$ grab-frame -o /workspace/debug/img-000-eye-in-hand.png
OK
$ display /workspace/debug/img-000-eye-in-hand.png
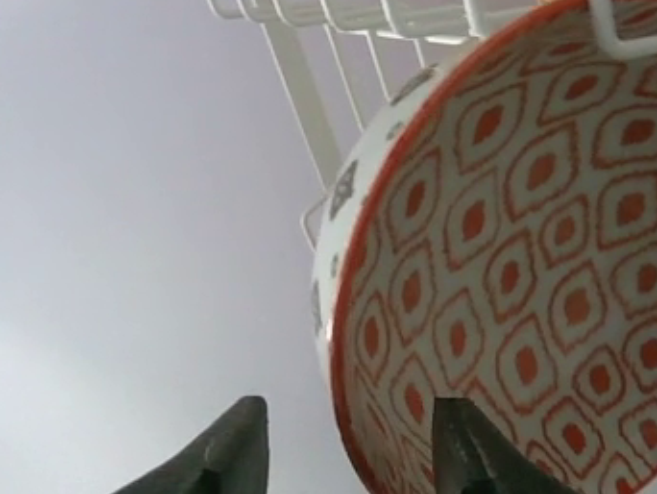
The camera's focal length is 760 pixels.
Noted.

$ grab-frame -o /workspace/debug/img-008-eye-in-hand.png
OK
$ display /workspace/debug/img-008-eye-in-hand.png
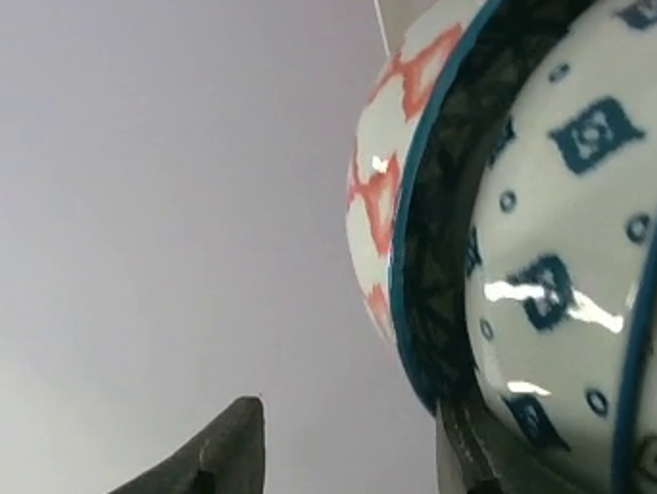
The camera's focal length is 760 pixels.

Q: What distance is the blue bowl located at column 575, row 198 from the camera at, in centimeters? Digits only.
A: 10.7
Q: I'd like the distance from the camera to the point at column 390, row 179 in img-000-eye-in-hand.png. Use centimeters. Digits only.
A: 13.1
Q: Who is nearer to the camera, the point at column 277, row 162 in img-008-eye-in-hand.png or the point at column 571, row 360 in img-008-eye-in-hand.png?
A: point at column 571, row 360 in img-008-eye-in-hand.png
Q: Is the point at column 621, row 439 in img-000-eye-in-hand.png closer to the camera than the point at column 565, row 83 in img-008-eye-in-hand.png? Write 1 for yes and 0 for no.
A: 0
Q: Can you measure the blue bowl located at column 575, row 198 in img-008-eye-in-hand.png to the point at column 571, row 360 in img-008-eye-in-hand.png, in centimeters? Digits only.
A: 2.3
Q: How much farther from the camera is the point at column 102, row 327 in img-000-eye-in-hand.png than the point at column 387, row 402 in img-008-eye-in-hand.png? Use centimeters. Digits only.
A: 18.3
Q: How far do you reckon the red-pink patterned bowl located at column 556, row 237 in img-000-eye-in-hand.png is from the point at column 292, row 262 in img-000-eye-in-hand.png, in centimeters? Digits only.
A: 54.4
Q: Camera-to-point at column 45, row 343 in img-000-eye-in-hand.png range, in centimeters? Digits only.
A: 82.2
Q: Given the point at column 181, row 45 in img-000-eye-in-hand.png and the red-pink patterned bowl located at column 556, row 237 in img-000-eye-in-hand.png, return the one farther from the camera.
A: point at column 181, row 45 in img-000-eye-in-hand.png
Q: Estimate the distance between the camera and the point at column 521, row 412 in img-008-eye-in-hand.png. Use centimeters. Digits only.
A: 11.6
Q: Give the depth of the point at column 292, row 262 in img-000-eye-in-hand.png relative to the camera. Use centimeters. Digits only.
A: 71.5
